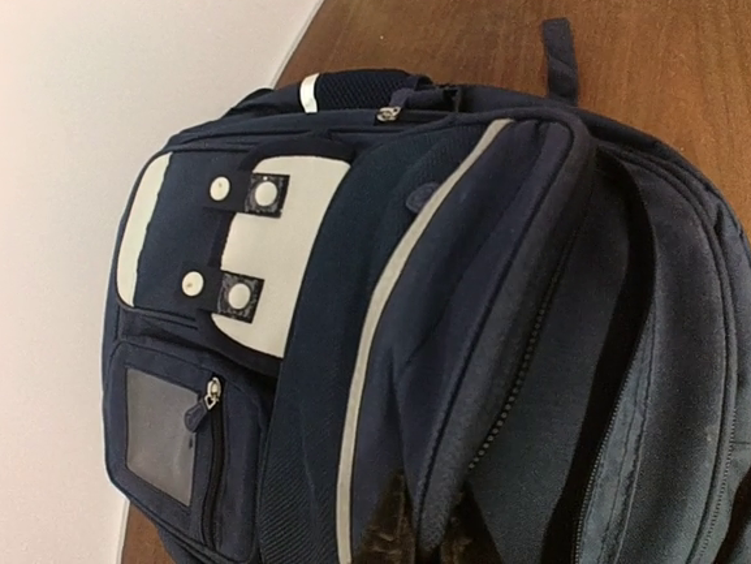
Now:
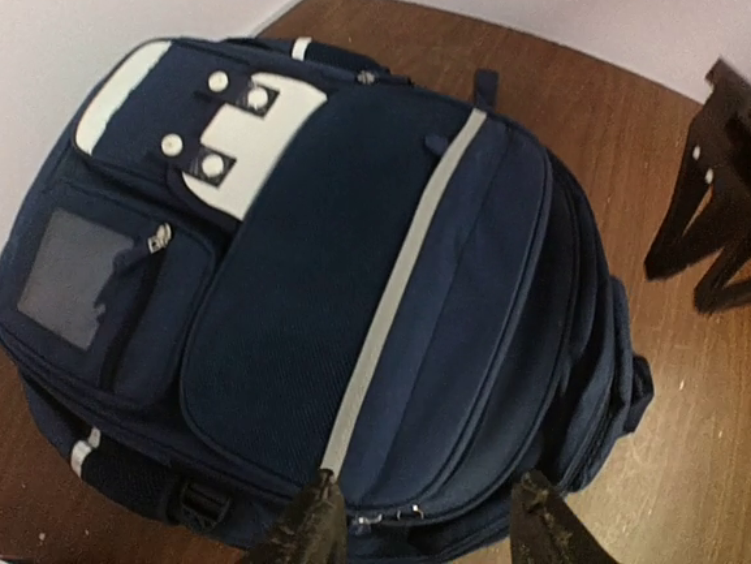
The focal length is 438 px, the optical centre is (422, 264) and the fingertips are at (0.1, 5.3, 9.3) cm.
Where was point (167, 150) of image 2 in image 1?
[189, 292]
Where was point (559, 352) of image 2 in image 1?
[714, 472]
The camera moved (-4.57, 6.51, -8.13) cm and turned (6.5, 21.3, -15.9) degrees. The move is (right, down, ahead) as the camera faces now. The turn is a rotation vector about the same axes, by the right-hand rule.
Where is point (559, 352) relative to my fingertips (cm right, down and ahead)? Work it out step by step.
Same point in image 1: (714, 472)
Lens distortion: too large to triangulate
Estimated depth: about 22.5 cm
Right of the camera: about 7.4 cm
Down from the camera: about 4.7 cm
From the fingertips = (right, down, depth) - fingertips = (7.4, 4.7, 22.5) - (0.1, 5.3, 9.3) = (7.3, -0.6, 13.2) cm
Would the fingertips close on that exact spot? no
